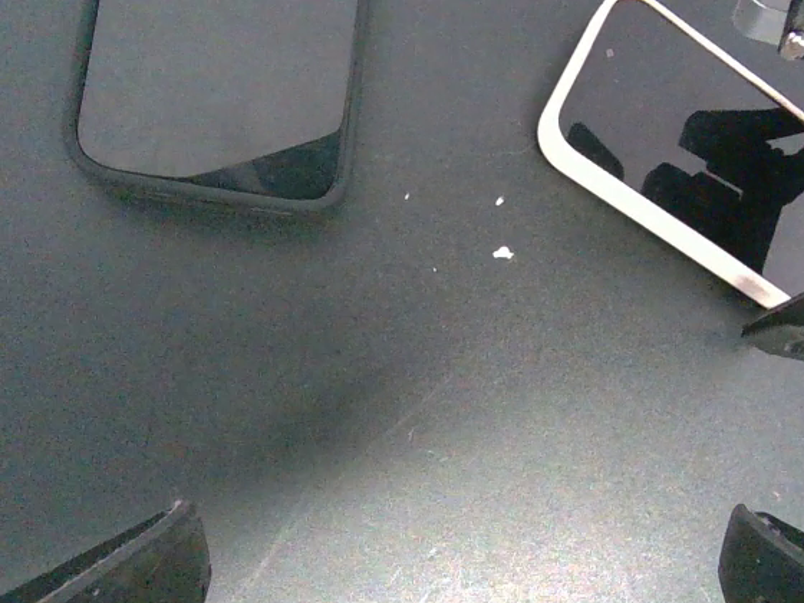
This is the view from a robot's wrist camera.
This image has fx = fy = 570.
[request] Along the approach direction, how far must the gripper still advance to reach the cased phone at (675, 157)? Report lengths in m. Number only.
[reply] 0.140
[request] Does the end effector need a leftward or rightward shift to align with the cased phone at (675, 157)?
[reply] right
